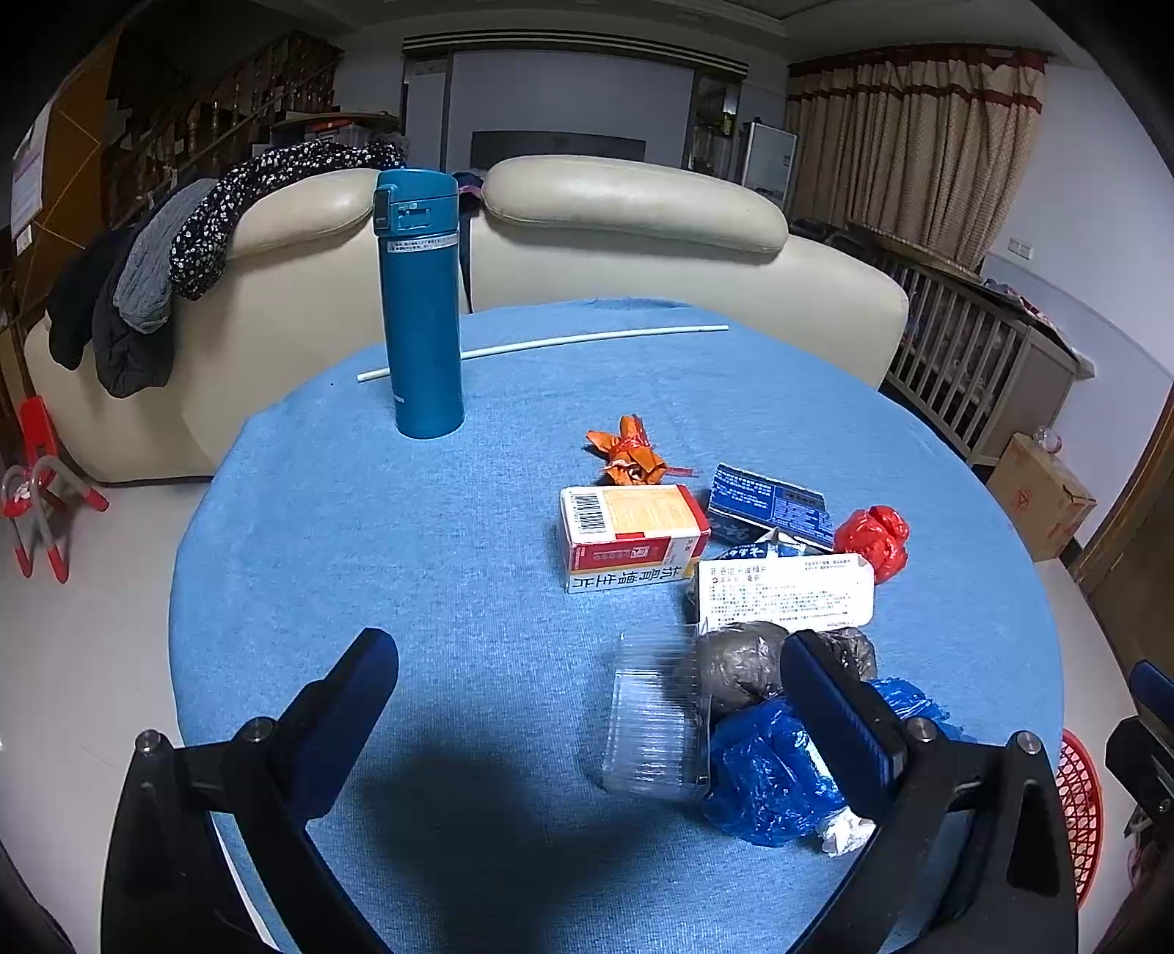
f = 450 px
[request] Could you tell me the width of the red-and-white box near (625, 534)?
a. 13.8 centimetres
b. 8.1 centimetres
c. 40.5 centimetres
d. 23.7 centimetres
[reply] b.
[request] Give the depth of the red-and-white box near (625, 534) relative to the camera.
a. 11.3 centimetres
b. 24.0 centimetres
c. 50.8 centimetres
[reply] b.
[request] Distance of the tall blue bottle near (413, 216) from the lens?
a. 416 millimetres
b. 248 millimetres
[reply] b.
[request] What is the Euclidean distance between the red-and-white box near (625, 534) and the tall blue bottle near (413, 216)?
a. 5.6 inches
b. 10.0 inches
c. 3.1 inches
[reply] b.
